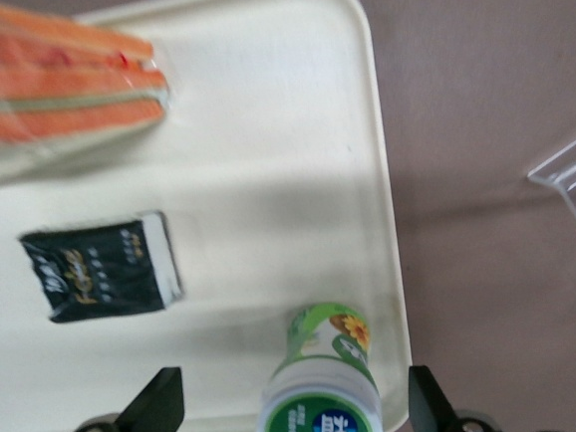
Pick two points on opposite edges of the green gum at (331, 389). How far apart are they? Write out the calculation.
True span: about 4.8 cm
Edges: (264, 389), (377, 389)
Span in the image = 377 - 264 = 113 px
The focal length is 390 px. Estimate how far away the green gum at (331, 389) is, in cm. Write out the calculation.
Depth = focal length * true span / span in the image = 390 * 4.8 / 113 = 16.6 cm
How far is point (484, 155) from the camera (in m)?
0.207
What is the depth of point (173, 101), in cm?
21.0
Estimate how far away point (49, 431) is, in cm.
27.7
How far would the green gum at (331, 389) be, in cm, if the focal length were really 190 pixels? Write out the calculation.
Depth = focal length * true span / span in the image = 190 * 4.8 / 113 = 8.1 cm
